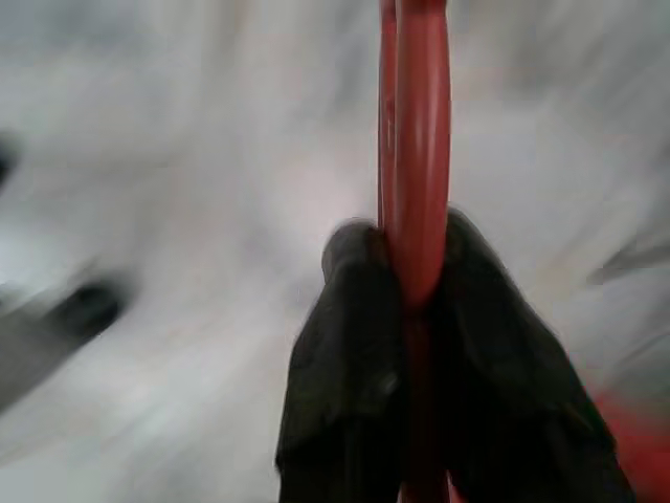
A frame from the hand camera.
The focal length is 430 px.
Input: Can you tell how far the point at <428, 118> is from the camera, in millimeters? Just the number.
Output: 63
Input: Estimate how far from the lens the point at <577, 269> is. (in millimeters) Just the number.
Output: 837
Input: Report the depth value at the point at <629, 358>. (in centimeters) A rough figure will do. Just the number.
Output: 86
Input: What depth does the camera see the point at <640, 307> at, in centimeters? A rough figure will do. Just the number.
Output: 87
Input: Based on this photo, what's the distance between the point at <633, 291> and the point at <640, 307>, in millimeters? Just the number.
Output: 36
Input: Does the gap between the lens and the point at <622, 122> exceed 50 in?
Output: No.
